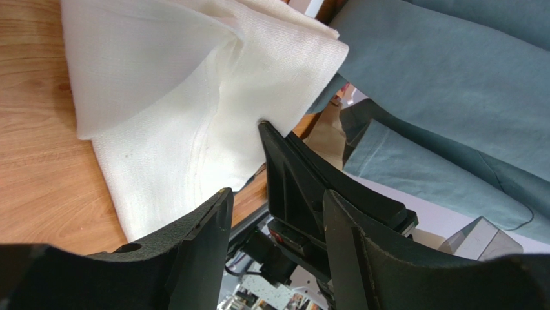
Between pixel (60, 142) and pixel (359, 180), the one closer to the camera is pixel (60, 142).
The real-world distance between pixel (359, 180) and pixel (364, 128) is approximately 122mm.
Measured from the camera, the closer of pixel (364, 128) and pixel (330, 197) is pixel (330, 197).
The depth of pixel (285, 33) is 160mm.
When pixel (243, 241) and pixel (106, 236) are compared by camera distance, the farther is pixel (243, 241).
